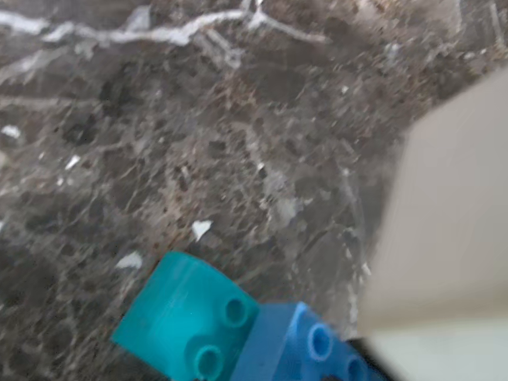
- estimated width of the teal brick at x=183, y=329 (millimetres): 37
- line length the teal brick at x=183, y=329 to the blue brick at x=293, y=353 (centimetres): 3.4
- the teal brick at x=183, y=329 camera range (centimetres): 11.9
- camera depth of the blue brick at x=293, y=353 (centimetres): 10.9
